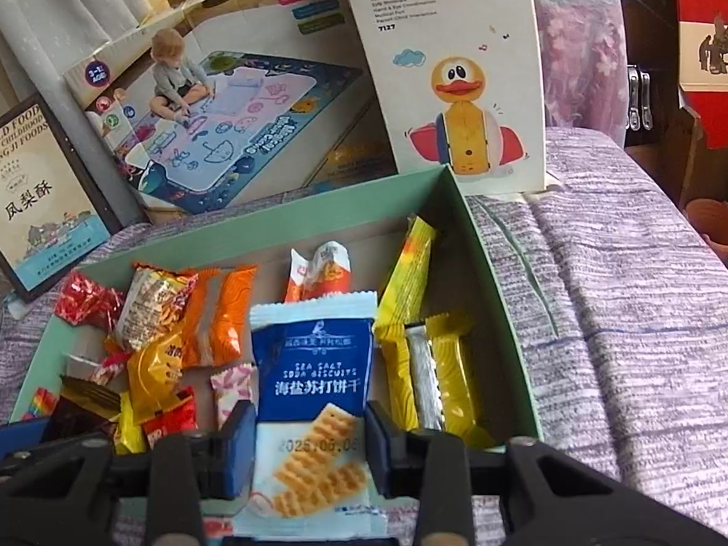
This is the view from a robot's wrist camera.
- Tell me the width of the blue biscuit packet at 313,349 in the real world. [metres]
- About 0.04 metres.
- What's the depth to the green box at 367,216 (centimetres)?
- About 38 centimetres.
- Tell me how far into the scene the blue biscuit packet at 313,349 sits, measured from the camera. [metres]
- About 0.15 metres.
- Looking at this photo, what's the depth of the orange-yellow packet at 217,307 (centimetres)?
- About 36 centimetres.
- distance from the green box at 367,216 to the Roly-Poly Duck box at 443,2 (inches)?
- About 7 inches.
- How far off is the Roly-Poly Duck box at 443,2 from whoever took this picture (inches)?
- About 11 inches.
